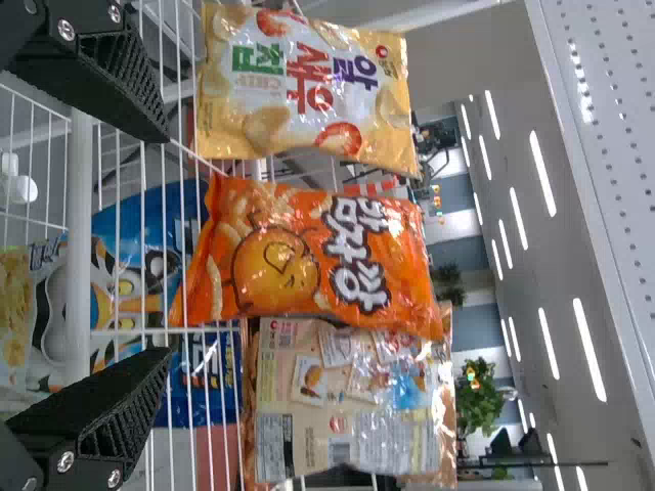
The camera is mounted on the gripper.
<question>What is the depth value of the spot at pixel 147,249?</question>
<answer>Depth: 42.6 cm.</answer>
<question>What's the distance between the spot at pixel 383,353 and the Saewookkang bag near 349,409?</question>
<answer>About 5.7 cm, straight-line.</answer>
<question>What's the as-the-crow-flies distance from the spot at pixel 80,161 to the spot at pixel 147,249?</question>
<answer>roughly 18.9 cm</answer>
